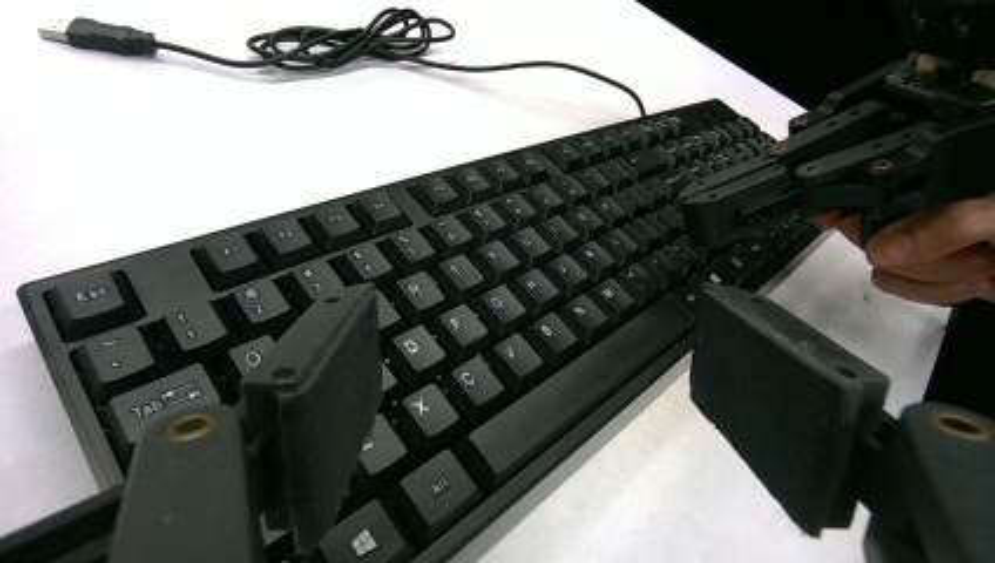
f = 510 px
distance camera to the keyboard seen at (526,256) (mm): 208
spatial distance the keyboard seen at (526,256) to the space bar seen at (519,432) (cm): 8
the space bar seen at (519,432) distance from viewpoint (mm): 157
